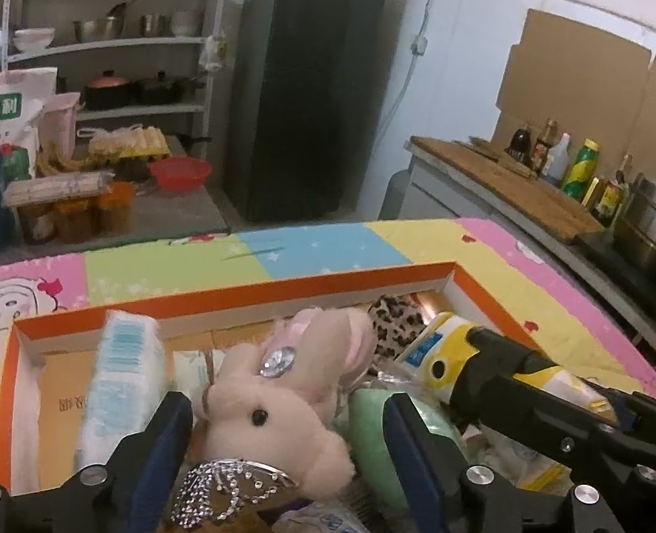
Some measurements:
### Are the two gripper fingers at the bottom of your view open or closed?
They are open.

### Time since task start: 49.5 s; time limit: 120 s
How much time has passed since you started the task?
49.5 s have passed since the task started.

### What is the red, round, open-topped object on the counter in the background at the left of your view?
A red plastic basin

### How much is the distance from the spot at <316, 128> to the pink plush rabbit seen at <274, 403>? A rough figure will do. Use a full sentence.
The distance from the spot at <316, 128> to the pink plush rabbit seen at <274, 403> is 192 cm.

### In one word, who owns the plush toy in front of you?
Unknown; I can't tell that from the photo.

